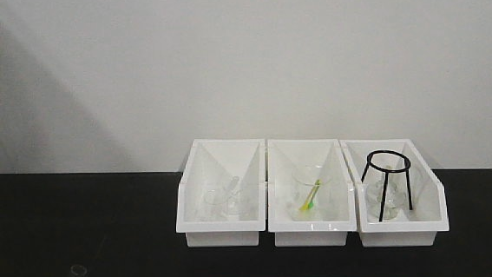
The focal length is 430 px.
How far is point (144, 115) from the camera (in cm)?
96.0
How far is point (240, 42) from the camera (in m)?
0.900
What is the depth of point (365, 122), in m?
0.976
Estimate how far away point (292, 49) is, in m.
0.905
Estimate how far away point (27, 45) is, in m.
0.890
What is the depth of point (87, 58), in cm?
91.1
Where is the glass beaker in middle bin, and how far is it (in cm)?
(309, 186), 94.3 cm
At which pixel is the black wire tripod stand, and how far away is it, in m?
(370, 165), 0.929 m
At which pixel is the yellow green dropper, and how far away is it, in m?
(308, 205), 0.860 m
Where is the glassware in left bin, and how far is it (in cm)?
(226, 204), 88.0 cm
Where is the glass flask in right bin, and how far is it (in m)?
(396, 209), 0.871 m
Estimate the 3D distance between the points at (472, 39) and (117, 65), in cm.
76.3
